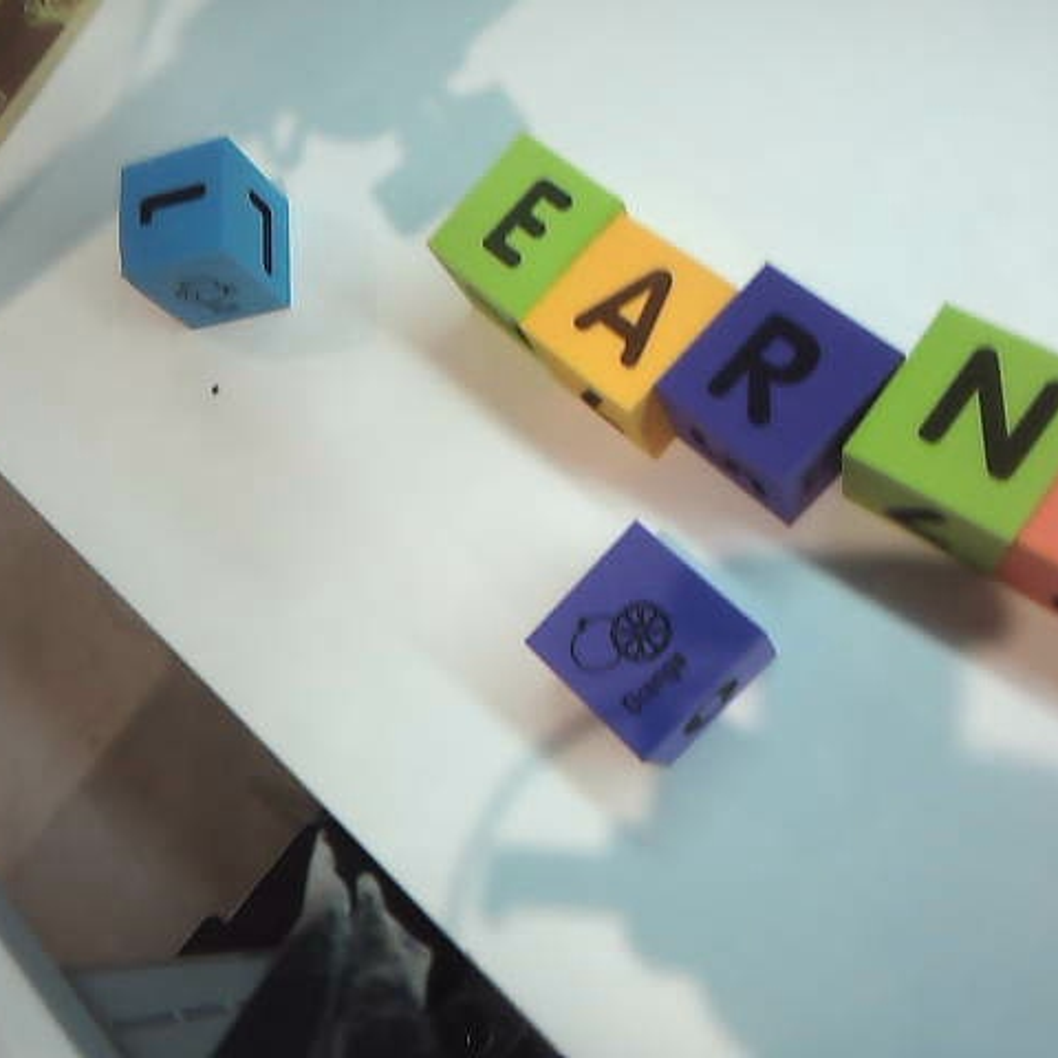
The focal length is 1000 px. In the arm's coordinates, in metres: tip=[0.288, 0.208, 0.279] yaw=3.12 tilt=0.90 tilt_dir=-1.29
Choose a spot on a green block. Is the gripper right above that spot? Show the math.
Green block: at (975, 428)
Where the gripper would land: (699, 864)
Gap right in the picture ≈ 0.088 m
Gap up in the picture ≈ 0.121 m
Picture right, in the arm's axes = (cos(yaw), sin(yaw)) = (cos(3.12), sin(3.12)) = (-1.000, 0.022)
Picture up, in the arm's axes = (-sin(yaw), cos(yaw)) = (-0.022, -1.000)
Move = gap right * picture right + gap up * picture up = 0.088 * (-1.000, 0.022) + 0.121 * (-0.022, -1.000) = (-0.091, -0.119) m
New position = tip + move = (0.288, 0.208) + (-0.091, -0.119) = (0.197, 0.089) m
Distance to move = sqrt((-0.091)^2 + (-0.119)^2) = 0.150 m
Lined up (within 0.02 m)? 0.150 >= 0.02, so no
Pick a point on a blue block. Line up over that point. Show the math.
Blue block: at (201, 214)
Where the gripper would land: (699, 864)
Gap right in the picture ≈ -0.176 m
Gap up in the picture ≈ 0.245 m
Picture right, in the arm's axes = (cos(yaw), sin(yaw)) = (cos(3.12), sin(3.12)) = (-1.000, 0.022)
Picture up, in the arm's axes = (-sin(yaw), cos(yaw)) = (-0.022, -1.000)
Move = gap right * picture right + gap up * picture up = -0.176 * (-1.000, 0.022) + 0.245 * (-0.022, -1.000) = (0.171, -0.249) m
New position = tip + move = (0.288, 0.208) + (0.171, -0.249) = (0.459, -0.041) m
Distance to move = sqrt(0.171^2 + (-0.249)^2) = 0.302 m
Lined up before moving (within 0.02 m)? 0.302 >= 0.02, so no
